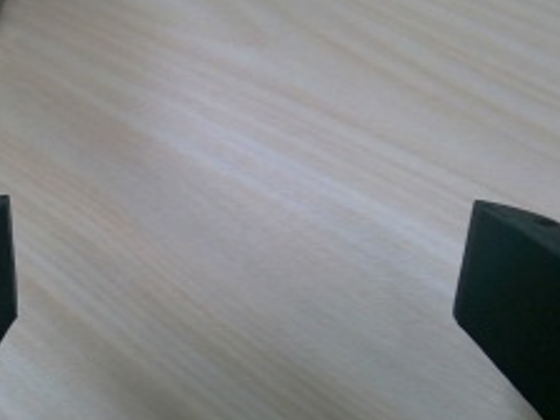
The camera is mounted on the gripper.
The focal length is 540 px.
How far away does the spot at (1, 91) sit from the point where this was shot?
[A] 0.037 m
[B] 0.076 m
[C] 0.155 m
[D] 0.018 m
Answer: [C] 0.155 m
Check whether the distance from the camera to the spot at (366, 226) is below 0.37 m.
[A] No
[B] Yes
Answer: [B] Yes
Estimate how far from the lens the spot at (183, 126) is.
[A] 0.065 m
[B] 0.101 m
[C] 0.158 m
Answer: [C] 0.158 m
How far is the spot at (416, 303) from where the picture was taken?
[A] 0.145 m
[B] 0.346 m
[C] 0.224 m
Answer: [A] 0.145 m
